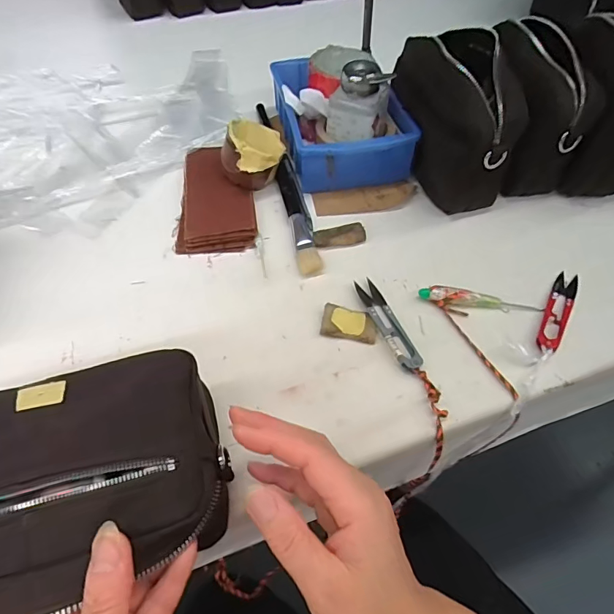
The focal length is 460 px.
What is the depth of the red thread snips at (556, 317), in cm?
40.3
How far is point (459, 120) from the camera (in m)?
0.444
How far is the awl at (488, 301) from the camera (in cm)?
41.4
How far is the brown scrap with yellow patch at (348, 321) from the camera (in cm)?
39.5
